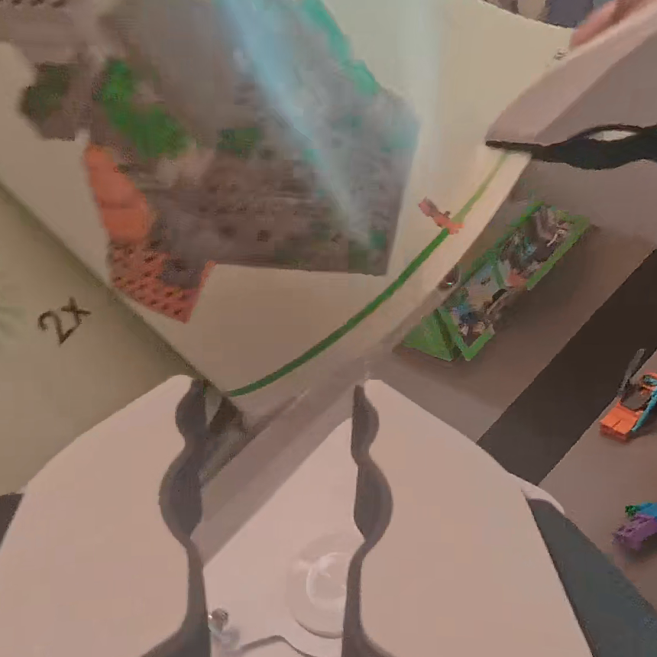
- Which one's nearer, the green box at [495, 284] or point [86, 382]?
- Point [86, 382]
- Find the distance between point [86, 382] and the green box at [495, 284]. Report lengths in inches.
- 12.6 inches
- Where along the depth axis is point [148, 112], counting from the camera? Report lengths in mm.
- 160 millimetres
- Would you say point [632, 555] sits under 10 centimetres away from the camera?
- No
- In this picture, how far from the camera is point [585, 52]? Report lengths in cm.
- 18.0 centimetres
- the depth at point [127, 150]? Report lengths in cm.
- 16.0 centimetres
